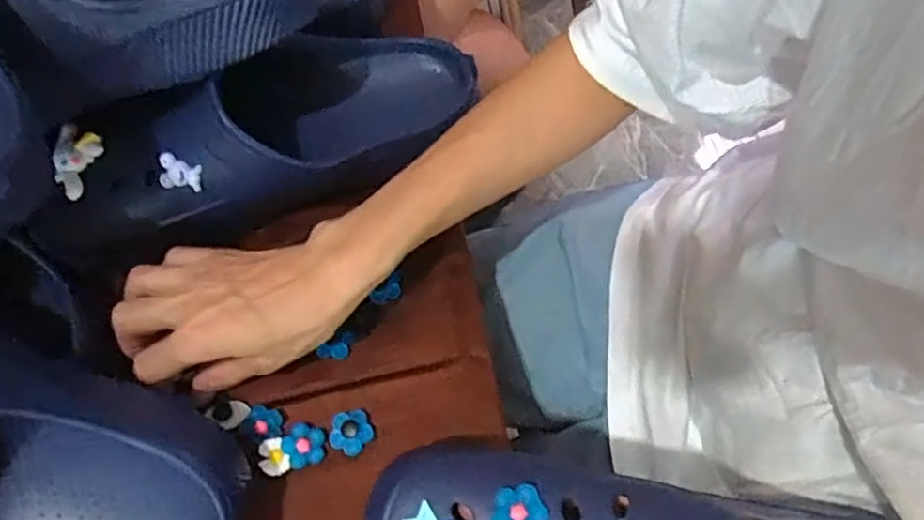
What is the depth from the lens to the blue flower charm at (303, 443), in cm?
37.9
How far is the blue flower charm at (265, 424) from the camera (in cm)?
38.6
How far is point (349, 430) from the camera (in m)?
0.37
